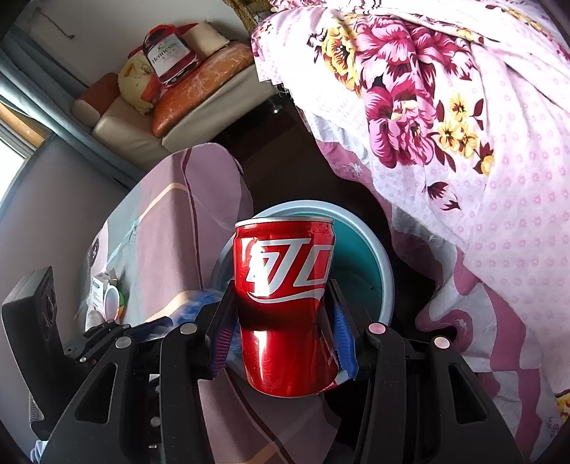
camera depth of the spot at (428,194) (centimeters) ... 19
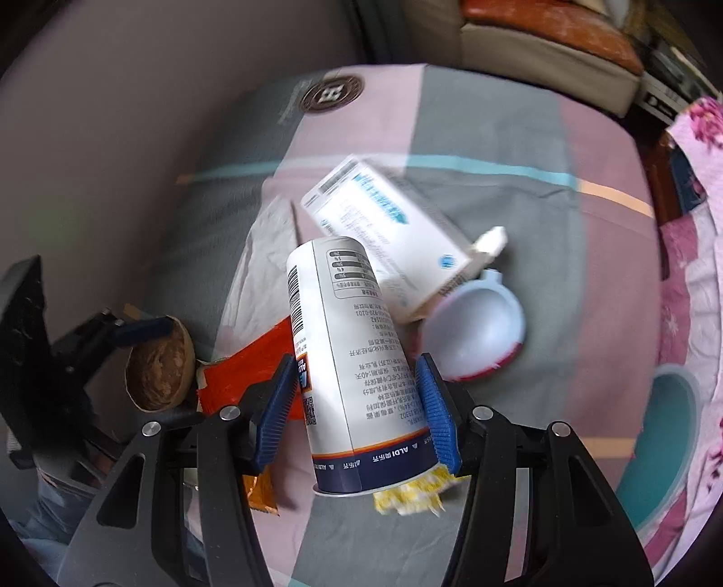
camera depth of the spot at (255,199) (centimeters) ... 26
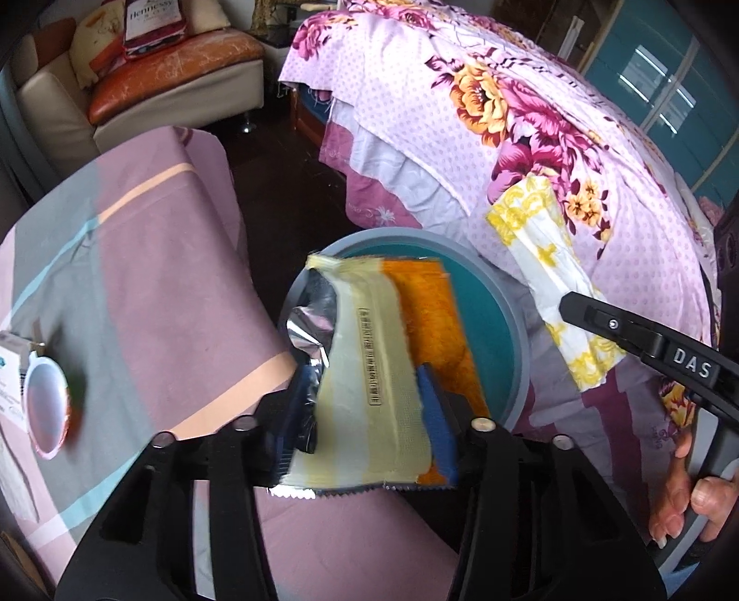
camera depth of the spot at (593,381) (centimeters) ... 12
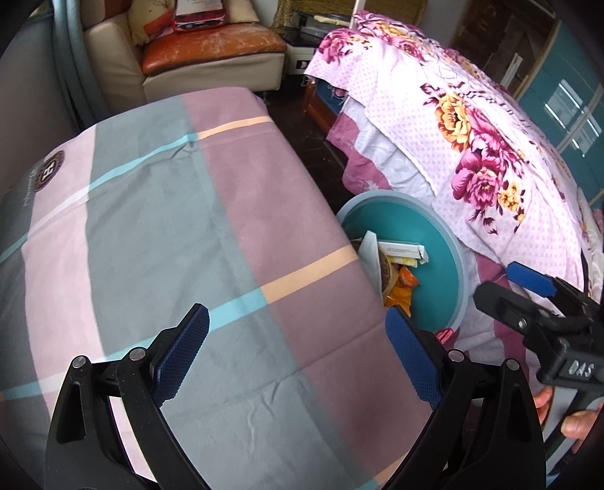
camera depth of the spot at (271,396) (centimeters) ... 15
